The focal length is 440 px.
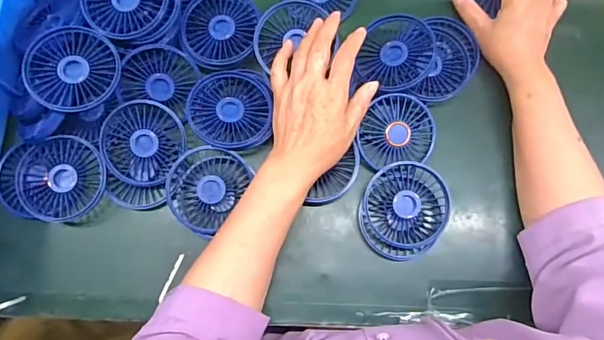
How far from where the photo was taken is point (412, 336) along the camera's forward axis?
0.379m

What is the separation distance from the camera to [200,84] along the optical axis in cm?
46.5

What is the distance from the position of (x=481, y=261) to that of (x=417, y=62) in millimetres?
224

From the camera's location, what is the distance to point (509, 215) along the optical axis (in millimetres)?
473

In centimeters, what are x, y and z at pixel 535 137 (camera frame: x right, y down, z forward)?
(24.3, -3.4, 45.3)

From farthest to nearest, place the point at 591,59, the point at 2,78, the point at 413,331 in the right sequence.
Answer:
the point at 591,59
the point at 2,78
the point at 413,331

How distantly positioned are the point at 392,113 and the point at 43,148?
372 millimetres

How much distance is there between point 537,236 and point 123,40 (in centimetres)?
46.8

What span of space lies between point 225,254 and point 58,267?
195 mm

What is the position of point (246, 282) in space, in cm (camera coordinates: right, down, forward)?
(-5.2, 10.5, 40.8)

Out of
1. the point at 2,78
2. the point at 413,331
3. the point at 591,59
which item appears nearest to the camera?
the point at 413,331

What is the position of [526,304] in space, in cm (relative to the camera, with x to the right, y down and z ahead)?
(22.9, 13.7, 44.4)

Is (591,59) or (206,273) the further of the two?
(591,59)

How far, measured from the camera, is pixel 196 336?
14.87 inches

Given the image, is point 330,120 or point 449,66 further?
point 449,66

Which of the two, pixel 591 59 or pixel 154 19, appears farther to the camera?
pixel 591 59

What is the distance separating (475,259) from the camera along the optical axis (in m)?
0.466

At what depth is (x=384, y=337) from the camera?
0.386m

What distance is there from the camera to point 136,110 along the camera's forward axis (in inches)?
18.24

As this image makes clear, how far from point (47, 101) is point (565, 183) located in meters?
0.515

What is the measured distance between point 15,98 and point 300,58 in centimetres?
31.4

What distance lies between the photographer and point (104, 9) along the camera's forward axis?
0.448 meters

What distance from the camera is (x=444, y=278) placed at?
18.23 inches
